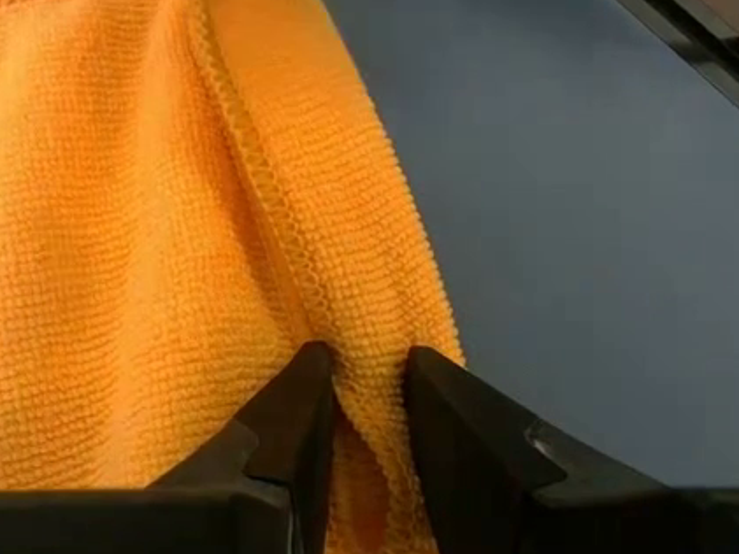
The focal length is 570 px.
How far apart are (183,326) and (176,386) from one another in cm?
1.2

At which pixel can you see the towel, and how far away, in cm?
(14, 220), 11.6 cm

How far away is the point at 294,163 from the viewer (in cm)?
12.0

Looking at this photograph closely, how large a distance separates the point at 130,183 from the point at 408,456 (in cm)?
8.6

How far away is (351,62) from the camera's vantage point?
0.436ft

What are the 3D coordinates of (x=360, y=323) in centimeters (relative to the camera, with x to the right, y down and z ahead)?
(-0.2, 0.9, 11.1)

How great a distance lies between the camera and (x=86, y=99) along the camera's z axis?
0.130m

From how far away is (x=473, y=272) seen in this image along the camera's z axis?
134mm

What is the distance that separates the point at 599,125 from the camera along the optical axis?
0.494ft

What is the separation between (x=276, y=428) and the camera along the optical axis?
0.234 feet

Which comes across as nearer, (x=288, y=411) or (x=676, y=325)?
(x=288, y=411)

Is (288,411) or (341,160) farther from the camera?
(341,160)

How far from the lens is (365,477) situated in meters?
0.108

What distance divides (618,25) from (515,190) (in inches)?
2.44

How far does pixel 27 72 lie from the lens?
129mm

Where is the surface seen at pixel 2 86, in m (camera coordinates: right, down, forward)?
(-0.089, -0.046, 0.129)

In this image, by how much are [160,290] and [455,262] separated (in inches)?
2.61
